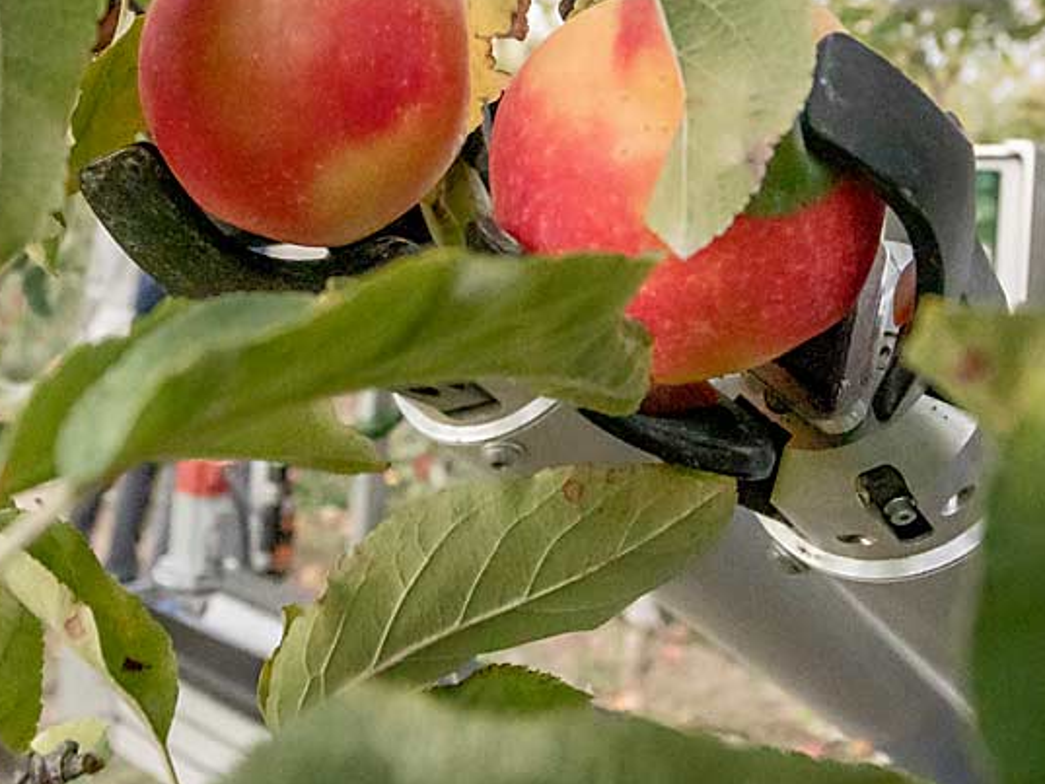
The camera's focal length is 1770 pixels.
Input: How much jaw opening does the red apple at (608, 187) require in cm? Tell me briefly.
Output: The width of the red apple at (608, 187) is 6.9 cm.
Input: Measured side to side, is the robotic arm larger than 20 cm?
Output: No.
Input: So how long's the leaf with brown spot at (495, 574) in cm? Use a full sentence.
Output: The maximum extent of the leaf with brown spot at (495, 574) is roughly 9.1 cm.
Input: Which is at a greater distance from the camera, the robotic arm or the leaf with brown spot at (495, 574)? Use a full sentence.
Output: Of the robotic arm and the leaf with brown spot at (495, 574), the more remote from the camera is the robotic arm.
